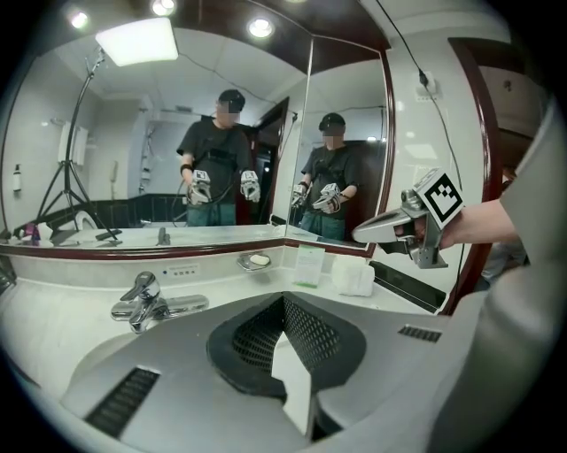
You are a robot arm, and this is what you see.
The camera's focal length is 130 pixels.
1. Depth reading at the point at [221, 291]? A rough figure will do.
Roughly 36 centimeters from the viewpoint.
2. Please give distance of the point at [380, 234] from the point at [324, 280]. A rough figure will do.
36 centimeters
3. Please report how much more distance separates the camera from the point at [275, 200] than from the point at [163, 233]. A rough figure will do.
Approximately 70 centimeters.
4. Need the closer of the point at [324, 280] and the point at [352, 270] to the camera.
I'd say the point at [352, 270].
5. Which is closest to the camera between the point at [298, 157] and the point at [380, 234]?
Should be the point at [380, 234].
